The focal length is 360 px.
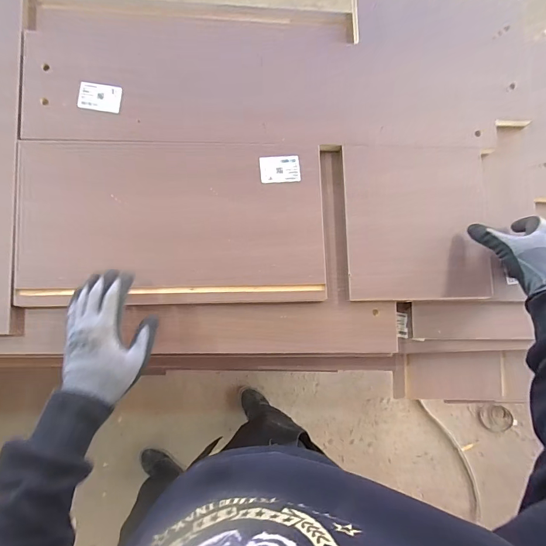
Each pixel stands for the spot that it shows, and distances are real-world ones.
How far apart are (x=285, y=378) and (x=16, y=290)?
1085 millimetres

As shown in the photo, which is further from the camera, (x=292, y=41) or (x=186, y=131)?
(x=292, y=41)

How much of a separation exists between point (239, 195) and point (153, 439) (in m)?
1.125

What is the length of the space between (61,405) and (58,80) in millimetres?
487

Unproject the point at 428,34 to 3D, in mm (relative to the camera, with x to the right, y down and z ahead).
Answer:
(251, -382, 691)

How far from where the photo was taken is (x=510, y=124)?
68.6 centimetres

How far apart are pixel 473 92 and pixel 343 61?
0.723ft

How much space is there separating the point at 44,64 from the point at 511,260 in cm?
73.7

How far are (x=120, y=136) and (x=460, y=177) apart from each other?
0.537 meters

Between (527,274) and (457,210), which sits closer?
(527,274)

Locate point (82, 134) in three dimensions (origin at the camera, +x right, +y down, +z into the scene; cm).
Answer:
(-28.5, -19.9, 55.8)

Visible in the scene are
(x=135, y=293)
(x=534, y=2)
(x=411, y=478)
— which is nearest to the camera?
(x=135, y=293)

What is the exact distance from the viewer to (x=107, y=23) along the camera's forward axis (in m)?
0.625

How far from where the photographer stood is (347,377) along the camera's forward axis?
4.802 ft

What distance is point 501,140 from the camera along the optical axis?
2.245 feet

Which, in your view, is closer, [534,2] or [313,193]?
[313,193]

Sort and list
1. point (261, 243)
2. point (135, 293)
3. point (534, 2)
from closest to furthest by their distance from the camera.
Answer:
point (135, 293), point (261, 243), point (534, 2)

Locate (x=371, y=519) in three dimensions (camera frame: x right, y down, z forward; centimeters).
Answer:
(7.6, 19.2, 26.3)

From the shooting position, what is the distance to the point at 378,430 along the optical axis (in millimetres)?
1443

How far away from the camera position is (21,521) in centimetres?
28.5

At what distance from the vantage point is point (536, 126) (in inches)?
27.67

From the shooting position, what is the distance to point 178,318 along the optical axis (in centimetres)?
53.2

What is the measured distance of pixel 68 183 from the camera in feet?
1.762
